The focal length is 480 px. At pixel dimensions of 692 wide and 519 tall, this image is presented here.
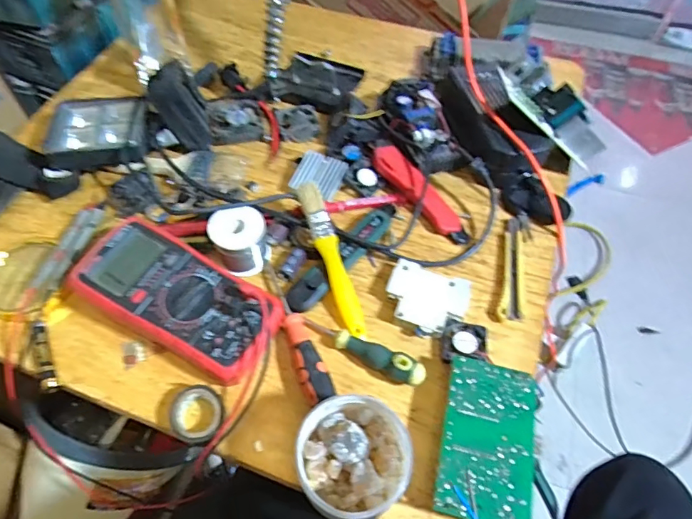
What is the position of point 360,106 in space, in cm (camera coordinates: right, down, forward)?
(1.9, -19.5, 60.9)

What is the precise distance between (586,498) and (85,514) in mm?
646

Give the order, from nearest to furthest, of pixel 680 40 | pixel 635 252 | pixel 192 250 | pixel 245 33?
pixel 192 250
pixel 245 33
pixel 635 252
pixel 680 40

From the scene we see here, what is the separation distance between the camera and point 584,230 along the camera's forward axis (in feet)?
3.88

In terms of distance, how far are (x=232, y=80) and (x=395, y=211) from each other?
28.4cm

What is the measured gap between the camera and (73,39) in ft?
2.12

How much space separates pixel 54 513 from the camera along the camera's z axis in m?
0.64

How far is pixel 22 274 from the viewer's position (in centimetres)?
47.3

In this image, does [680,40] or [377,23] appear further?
[680,40]

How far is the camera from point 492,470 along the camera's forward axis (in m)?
0.36

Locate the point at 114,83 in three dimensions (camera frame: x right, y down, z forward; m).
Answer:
(-0.322, -0.244, 0.654)

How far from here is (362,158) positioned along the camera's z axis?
1.816 feet

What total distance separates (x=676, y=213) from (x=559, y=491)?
0.84 m

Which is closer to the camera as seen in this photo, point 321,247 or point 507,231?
point 321,247

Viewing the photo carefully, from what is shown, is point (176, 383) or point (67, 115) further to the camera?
point (67, 115)

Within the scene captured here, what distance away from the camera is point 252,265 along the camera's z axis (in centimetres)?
48.9

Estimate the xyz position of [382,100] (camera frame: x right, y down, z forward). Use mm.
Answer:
(44, -196, 589)

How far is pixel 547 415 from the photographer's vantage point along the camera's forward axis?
0.95 metres

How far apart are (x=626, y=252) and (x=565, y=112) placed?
92.8 cm

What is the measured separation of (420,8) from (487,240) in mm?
439

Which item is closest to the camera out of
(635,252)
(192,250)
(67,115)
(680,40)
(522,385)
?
(522,385)

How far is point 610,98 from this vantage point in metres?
1.43

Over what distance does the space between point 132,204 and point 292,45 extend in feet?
1.14
